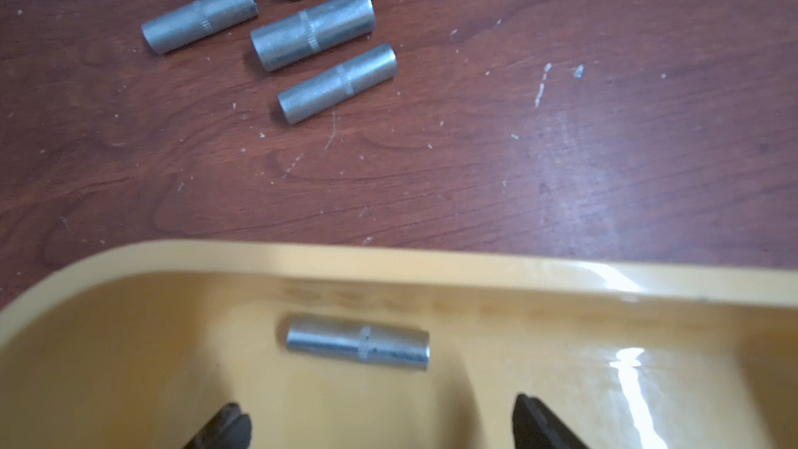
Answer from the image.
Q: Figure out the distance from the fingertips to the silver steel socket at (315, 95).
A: 10.4cm
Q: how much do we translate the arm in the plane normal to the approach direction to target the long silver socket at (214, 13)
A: 7.1cm to the left and 9.1cm up
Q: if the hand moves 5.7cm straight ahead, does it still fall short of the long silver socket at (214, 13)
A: yes
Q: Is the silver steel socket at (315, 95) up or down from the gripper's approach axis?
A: up
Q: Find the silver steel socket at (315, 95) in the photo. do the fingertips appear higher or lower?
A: lower
